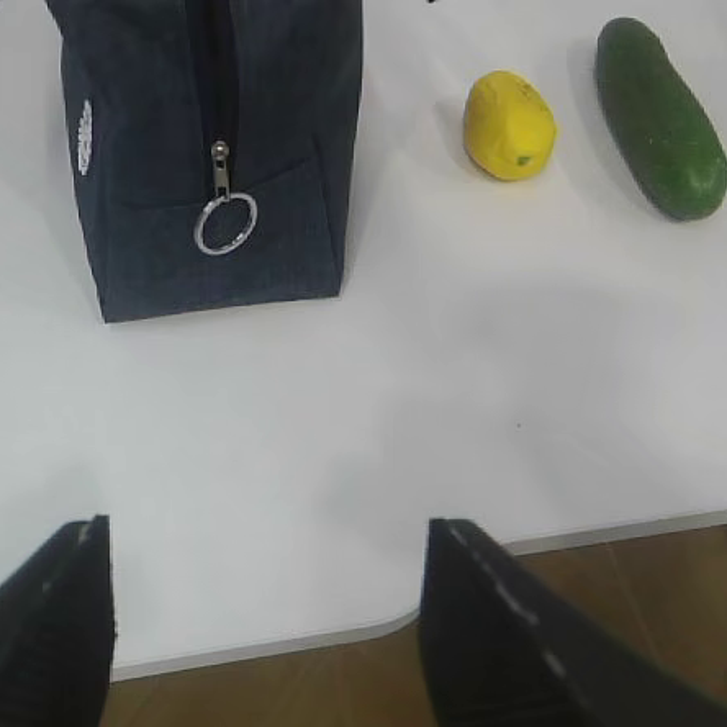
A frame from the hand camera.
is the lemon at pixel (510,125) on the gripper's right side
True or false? True.
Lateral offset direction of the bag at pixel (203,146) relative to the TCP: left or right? Left.
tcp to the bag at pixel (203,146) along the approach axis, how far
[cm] 27.1 centimeters.
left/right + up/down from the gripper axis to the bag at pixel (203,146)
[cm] 2.6 centimeters left, 3.5 centimeters up.
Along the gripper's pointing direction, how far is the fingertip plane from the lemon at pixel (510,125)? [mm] 385 millimeters.
